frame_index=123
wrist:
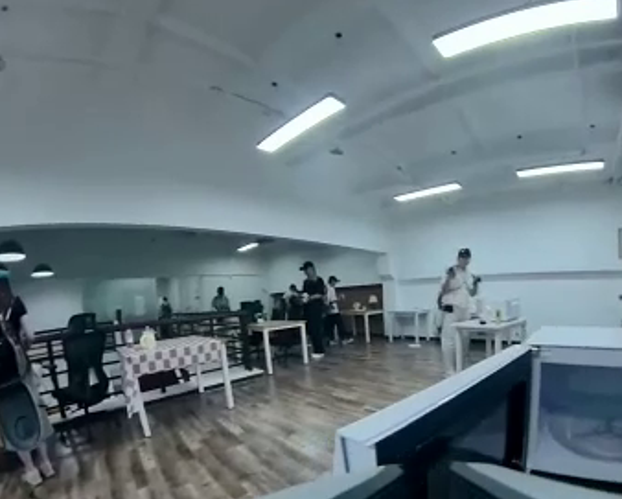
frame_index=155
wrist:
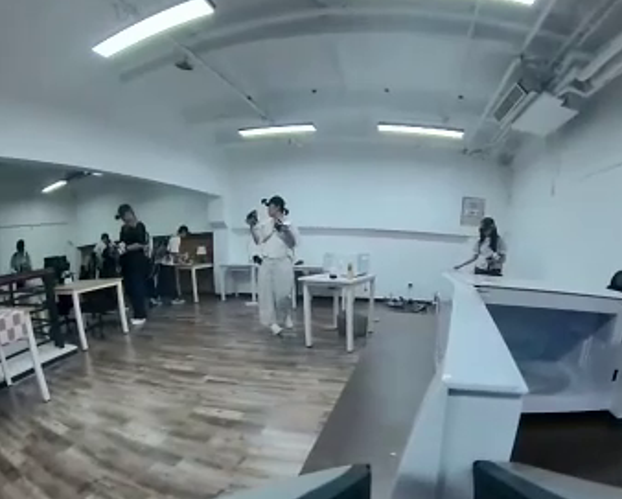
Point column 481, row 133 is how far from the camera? roughly 4.16 m
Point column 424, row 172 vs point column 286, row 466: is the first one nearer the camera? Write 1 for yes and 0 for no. 0
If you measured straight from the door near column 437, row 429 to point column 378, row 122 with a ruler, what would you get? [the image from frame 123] roughly 4.23 m
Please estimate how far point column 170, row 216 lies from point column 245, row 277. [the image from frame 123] roughly 3.09 m
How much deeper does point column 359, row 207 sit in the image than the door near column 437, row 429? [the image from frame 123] roughly 5.73 m
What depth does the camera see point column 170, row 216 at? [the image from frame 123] roughly 3.86 m
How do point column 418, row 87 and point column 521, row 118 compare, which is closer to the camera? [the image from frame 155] point column 521, row 118
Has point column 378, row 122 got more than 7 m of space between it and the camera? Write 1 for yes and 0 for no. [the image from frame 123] 0
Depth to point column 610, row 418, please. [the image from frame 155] roughly 0.26 m
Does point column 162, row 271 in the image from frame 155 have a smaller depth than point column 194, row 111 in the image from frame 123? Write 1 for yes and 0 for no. 0
